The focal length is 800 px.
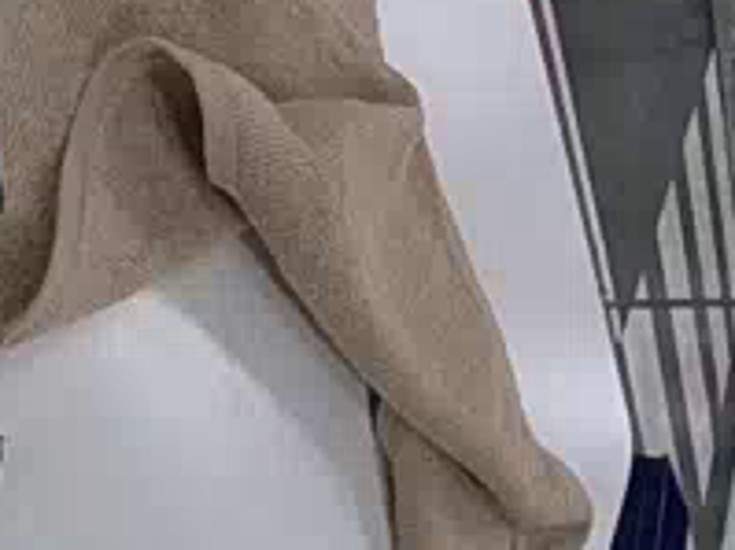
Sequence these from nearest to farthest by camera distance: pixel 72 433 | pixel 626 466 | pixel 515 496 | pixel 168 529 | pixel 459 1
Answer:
1. pixel 72 433
2. pixel 168 529
3. pixel 515 496
4. pixel 459 1
5. pixel 626 466

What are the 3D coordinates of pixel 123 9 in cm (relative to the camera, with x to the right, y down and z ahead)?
(-7.3, -7.9, 23.5)

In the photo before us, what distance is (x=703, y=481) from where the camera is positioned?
18.084ft

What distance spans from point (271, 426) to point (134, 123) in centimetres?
13.1

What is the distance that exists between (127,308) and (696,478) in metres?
5.649

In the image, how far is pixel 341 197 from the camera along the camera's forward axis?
10.79 inches

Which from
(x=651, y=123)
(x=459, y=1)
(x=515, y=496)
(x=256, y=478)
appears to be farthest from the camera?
(x=651, y=123)

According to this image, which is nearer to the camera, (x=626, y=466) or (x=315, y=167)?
(x=315, y=167)

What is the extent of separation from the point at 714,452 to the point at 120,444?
20.598 feet

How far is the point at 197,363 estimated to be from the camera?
273mm

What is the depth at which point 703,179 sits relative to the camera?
18.433 feet

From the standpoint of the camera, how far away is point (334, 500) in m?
0.341

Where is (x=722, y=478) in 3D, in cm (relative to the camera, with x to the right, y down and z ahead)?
(260.7, 151.9, 612.3)

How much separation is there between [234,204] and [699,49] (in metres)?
6.020

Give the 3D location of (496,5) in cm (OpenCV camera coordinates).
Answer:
(7.7, -16.4, 51.0)

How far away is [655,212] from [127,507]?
456.1 cm

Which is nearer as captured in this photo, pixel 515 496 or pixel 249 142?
pixel 249 142

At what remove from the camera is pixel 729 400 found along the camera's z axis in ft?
20.915

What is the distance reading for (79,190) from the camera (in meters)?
0.212

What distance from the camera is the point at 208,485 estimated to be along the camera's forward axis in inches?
10.79

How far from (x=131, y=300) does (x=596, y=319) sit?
486 millimetres

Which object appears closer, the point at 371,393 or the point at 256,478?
the point at 256,478

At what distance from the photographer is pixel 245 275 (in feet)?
0.977
